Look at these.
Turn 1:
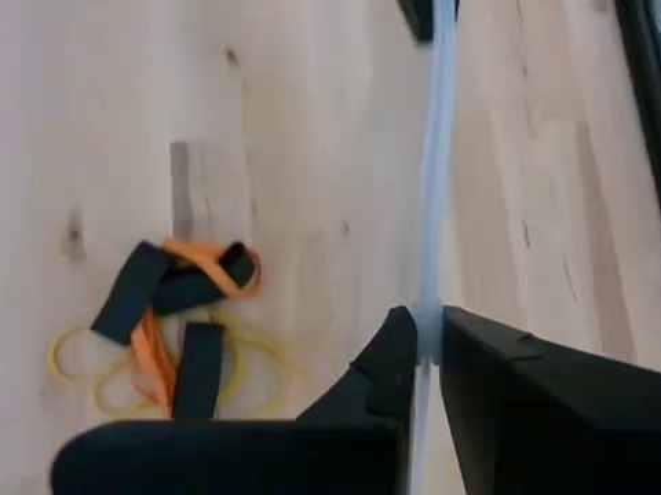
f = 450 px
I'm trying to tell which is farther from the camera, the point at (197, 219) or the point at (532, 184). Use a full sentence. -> Out of the point at (197, 219) and the point at (532, 184), the one further from the camera is the point at (532, 184).
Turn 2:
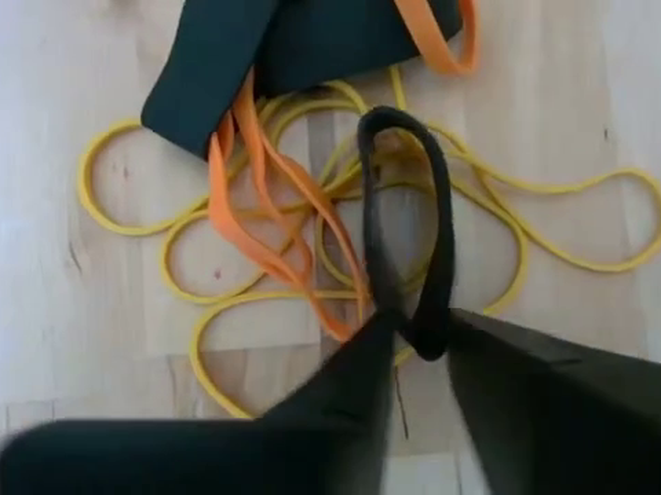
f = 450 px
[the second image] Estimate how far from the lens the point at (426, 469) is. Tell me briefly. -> The point at (426, 469) sits 11.4 centimetres from the camera.
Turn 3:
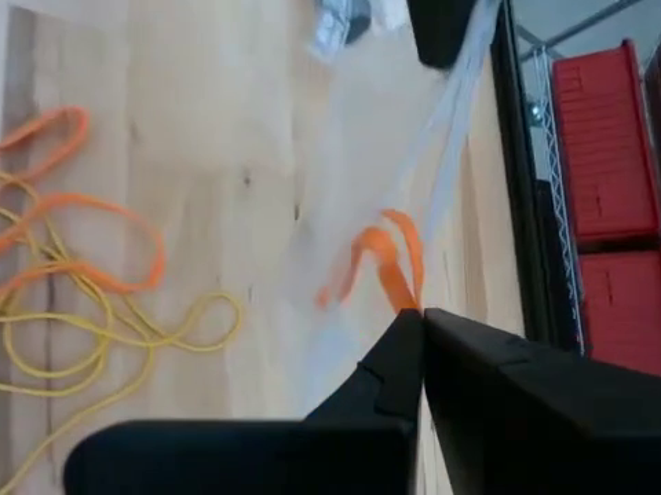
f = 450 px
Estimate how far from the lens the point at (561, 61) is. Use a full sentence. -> In camera coordinates, the point at (561, 61) has a depth of 122.8 centimetres.
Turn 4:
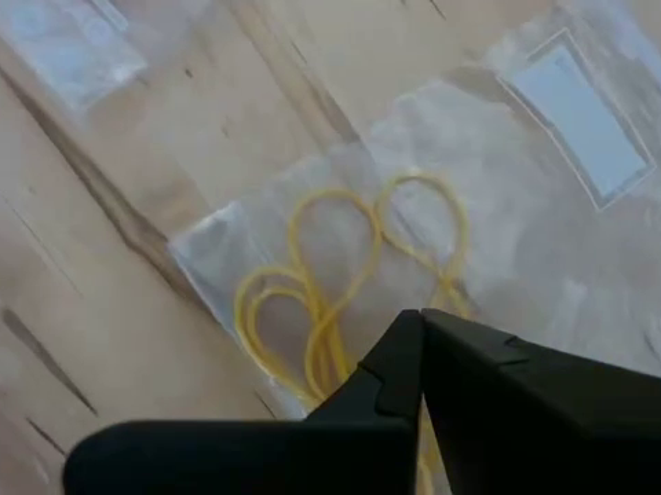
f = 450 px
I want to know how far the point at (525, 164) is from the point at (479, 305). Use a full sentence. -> The real-world distance between the point at (525, 164) and the point at (479, 305) is approximately 4.5 centimetres.
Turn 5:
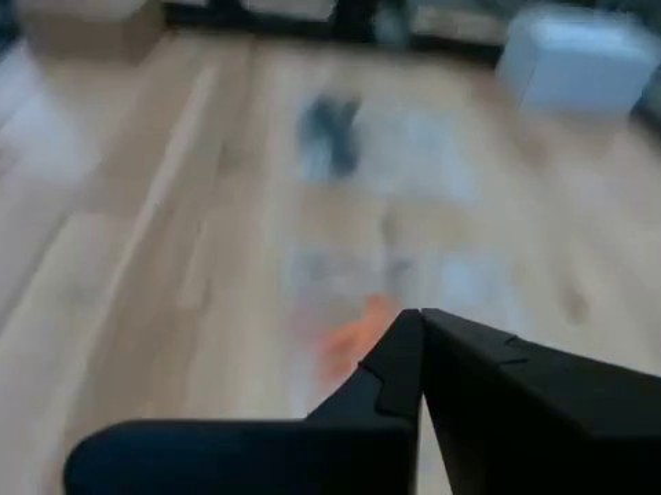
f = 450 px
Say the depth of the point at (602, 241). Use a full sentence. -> Seen from the camera, the point at (602, 241) lies at a depth of 32.3 centimetres.
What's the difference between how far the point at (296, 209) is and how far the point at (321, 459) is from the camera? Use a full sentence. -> From the viewpoint, the point at (296, 209) is farther than the point at (321, 459) by approximately 28.3 centimetres.
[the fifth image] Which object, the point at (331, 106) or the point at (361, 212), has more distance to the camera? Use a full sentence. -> Of the point at (331, 106) and the point at (361, 212), the one farther from the camera is the point at (331, 106).
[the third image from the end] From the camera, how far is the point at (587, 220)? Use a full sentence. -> Looking through the camera, the point at (587, 220) is about 114.2 centimetres away.
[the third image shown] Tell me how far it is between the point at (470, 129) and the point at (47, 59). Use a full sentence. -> A straight line from the point at (470, 129) to the point at (47, 59) would be 29.9 centimetres long.
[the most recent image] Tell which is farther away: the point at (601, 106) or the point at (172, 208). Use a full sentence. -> Comparing the point at (601, 106) with the point at (172, 208), the object at greater depth is the point at (601, 106).
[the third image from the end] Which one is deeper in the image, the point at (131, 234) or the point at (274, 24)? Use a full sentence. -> Of the point at (274, 24) and the point at (131, 234), the more distant from the viewpoint is the point at (274, 24).
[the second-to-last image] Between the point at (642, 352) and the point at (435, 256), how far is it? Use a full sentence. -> Measured point to point, the point at (435, 256) and the point at (642, 352) are 7.2 centimetres apart.
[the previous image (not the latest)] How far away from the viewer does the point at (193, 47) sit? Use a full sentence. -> From where the picture was taken, the point at (193, 47) is about 12.9 centimetres away.
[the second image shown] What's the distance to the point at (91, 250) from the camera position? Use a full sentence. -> From where the picture was taken, the point at (91, 250) is about 12.4 centimetres away.
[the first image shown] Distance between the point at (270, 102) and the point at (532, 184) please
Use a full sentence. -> The point at (270, 102) and the point at (532, 184) are 19.2 centimetres apart.
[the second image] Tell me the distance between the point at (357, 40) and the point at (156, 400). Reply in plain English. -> Straight-line distance, the point at (357, 40) to the point at (156, 400): 10.4 centimetres.
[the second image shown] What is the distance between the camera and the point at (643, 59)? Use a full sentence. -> From the look of it, the point at (643, 59) is 12.0 centimetres from the camera.
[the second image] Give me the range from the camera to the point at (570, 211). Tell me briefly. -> The scene depth at the point at (570, 211) is 11.8 centimetres.
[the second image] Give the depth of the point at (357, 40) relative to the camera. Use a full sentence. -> In camera coordinates, the point at (357, 40) has a depth of 10.6 centimetres.
